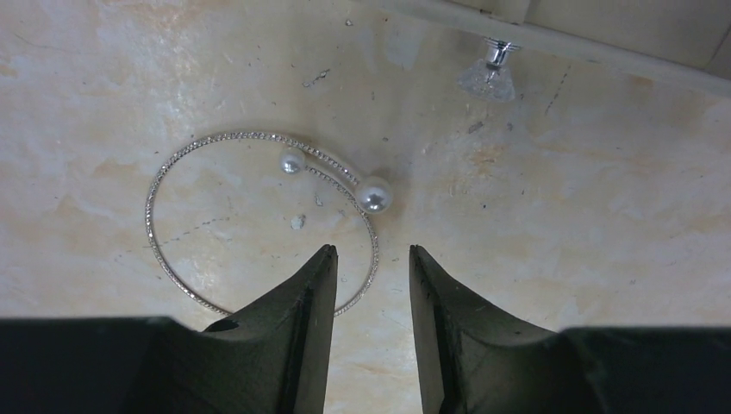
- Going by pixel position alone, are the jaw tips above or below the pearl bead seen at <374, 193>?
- below
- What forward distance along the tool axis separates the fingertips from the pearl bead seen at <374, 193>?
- 2.2 centimeters
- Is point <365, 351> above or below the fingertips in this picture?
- below
